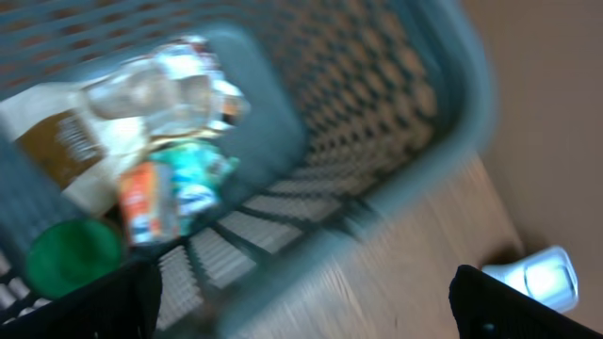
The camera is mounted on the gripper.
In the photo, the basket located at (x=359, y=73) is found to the right of the gripper.
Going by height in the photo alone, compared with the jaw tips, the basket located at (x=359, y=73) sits higher.
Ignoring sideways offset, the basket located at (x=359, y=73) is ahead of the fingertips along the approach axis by 25cm.
